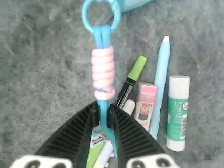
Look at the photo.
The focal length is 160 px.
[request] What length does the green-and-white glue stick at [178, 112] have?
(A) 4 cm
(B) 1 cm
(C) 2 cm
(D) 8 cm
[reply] D
